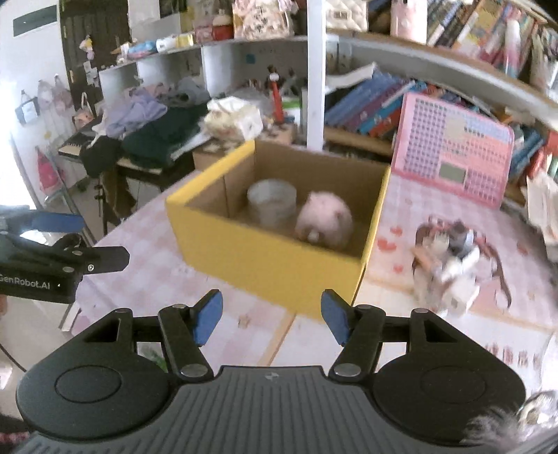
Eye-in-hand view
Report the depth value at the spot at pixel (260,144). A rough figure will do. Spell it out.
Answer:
forty-three centimetres
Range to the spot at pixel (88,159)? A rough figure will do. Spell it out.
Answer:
sixty-three centimetres
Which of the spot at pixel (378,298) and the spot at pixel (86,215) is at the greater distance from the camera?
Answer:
the spot at pixel (86,215)
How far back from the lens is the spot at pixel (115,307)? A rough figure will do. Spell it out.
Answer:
thirty-two centimetres
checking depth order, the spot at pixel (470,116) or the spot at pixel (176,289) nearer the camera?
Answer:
the spot at pixel (176,289)
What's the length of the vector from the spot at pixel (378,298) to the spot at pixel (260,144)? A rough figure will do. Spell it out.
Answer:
thirty-one centimetres
